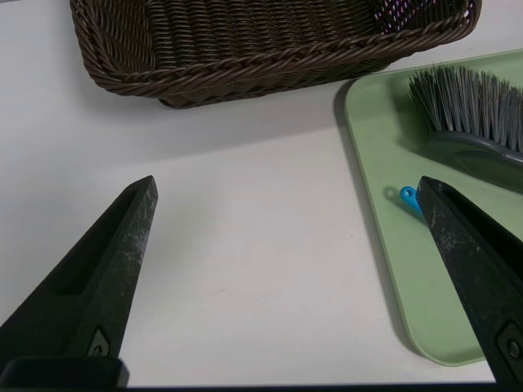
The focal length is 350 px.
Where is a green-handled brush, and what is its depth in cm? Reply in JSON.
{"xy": [502, 128], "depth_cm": 29.5}
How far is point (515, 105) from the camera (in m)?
0.299
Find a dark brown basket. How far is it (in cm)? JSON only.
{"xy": [187, 52], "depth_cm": 35.1}
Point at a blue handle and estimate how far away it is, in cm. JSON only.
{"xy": [407, 192], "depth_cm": 31.1}
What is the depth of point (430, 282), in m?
0.304
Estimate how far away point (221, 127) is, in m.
0.343
